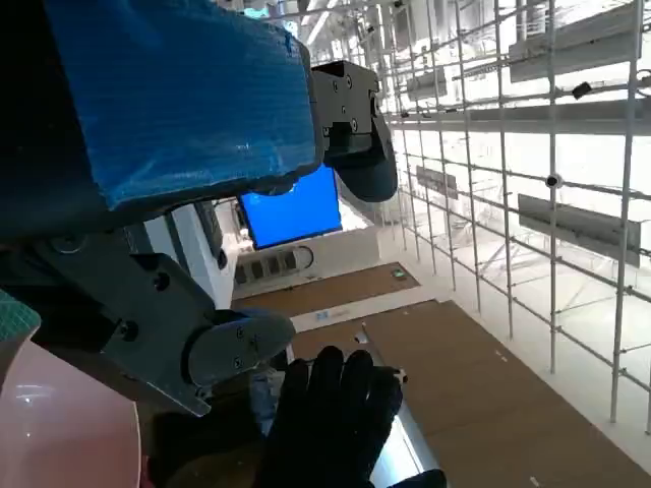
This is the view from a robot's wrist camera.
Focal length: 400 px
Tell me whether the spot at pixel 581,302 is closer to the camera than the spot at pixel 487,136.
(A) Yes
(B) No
A

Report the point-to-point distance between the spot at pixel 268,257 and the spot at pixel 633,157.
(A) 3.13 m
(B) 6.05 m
A

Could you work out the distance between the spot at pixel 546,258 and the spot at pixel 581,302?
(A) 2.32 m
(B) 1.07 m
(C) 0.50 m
C

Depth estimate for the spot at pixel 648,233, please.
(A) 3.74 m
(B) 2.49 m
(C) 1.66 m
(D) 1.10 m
B

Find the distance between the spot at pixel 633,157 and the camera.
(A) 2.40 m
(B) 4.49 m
A

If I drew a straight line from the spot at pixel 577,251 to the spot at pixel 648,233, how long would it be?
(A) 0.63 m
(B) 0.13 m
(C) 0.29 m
A

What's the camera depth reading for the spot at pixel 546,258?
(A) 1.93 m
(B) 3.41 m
B

